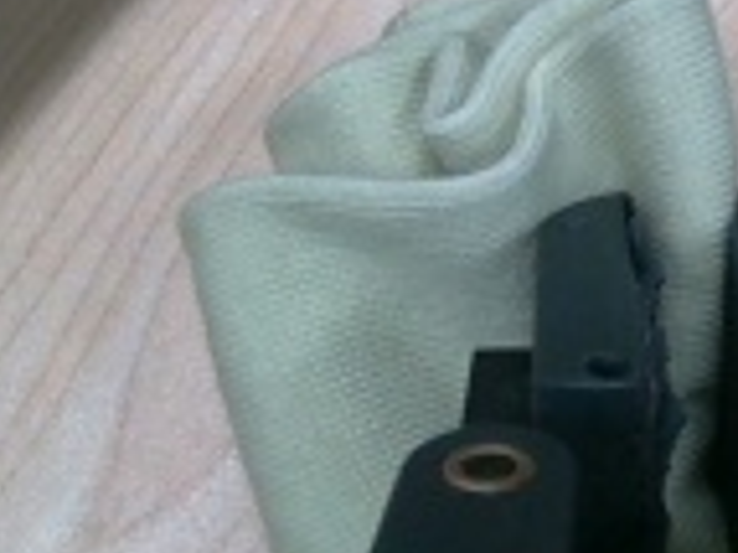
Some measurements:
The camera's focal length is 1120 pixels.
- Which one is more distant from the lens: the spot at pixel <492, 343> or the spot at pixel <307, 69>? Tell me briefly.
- The more distant is the spot at pixel <307, 69>.
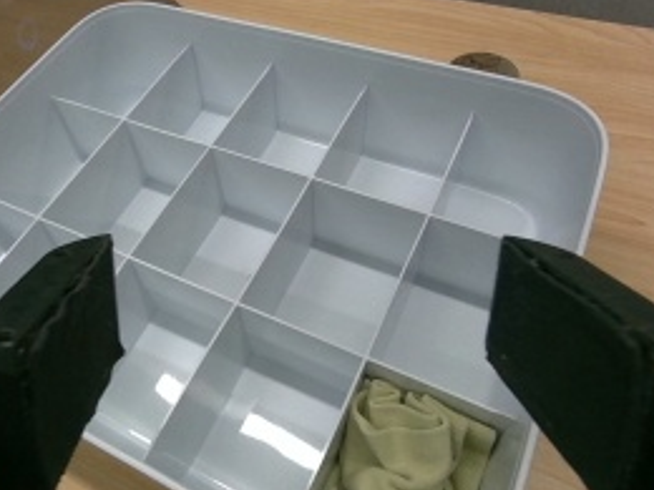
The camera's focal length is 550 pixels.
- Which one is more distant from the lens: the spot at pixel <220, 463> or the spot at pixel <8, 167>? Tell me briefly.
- The more distant is the spot at pixel <8, 167>.
